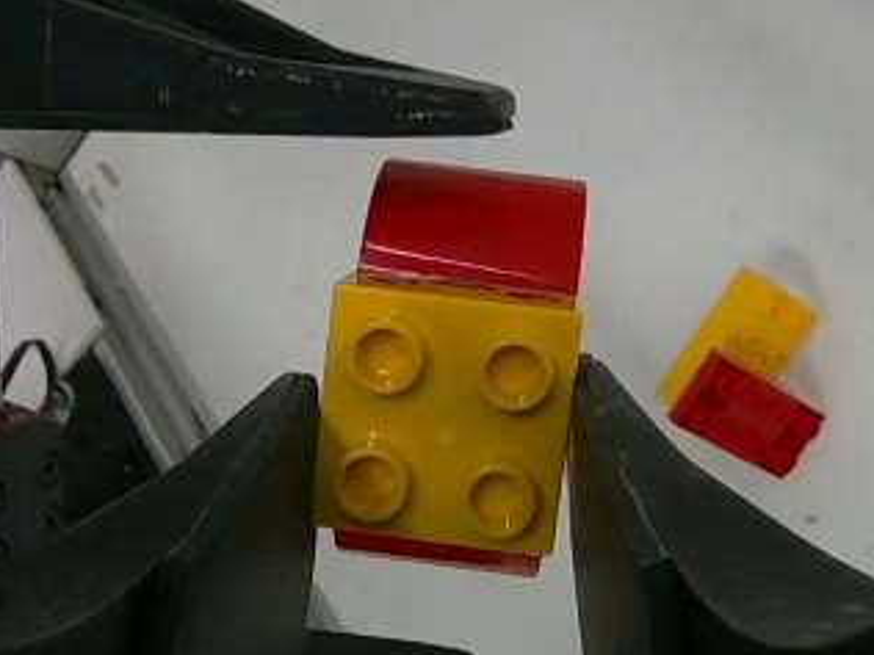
[request] Going straight to the yellow lego brick near (443,404) from the red lego near (734,407), does the wrist move toward the image's right or left side?
[reply] Left.
[request] To focus on the red lego near (734,407) instead of the yellow lego brick near (443,404), should a photographer set the lens nearer or farther?
[reply] Farther.
[request] Is pulling the yellow lego brick near (443,404) to the right in the photo a way to move it away from the red lego near (734,407)?
[reply] No.
[request] Suppose you list the objects from nearest to farthest relative to the camera. Is the yellow lego brick near (443,404) listed earlier than the red lego near (734,407)?
[reply] Yes.
